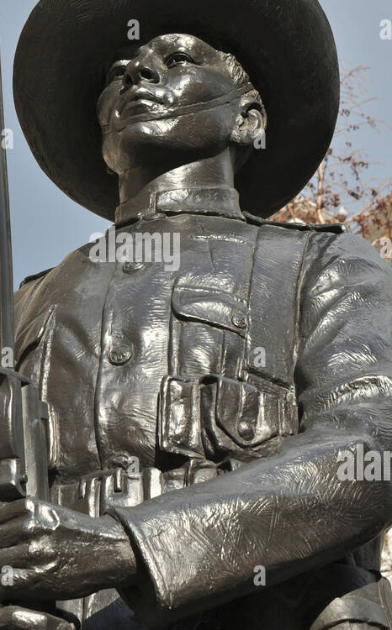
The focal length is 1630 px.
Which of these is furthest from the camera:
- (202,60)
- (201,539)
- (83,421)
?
(202,60)

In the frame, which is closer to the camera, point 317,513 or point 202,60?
point 317,513

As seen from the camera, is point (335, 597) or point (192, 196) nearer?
point (335, 597)

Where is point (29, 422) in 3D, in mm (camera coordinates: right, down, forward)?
(-325, 210, 3187)

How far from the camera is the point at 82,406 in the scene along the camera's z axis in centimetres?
358

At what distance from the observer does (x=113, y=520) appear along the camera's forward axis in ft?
9.90

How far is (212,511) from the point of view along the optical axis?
3045 mm

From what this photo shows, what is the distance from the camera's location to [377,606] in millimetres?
3349

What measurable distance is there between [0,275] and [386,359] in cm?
85

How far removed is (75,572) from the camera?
2924 mm

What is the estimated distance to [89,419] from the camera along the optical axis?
3543mm

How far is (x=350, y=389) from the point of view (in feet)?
11.3

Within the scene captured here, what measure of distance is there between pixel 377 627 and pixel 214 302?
834 millimetres

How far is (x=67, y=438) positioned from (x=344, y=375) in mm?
612

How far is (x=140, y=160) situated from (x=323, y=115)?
63cm

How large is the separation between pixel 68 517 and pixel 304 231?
52.3 inches

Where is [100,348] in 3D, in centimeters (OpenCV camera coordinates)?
(-22, 7, 368)

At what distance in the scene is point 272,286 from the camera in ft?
12.4

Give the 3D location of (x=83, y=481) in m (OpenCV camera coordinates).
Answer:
(-0.24, 0.35, 3.45)

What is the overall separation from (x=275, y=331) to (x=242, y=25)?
107cm

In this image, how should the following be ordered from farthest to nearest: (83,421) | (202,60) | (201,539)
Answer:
1. (202,60)
2. (83,421)
3. (201,539)

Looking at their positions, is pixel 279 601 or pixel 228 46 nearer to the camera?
pixel 279 601

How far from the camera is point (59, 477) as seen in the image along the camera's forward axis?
3507 mm
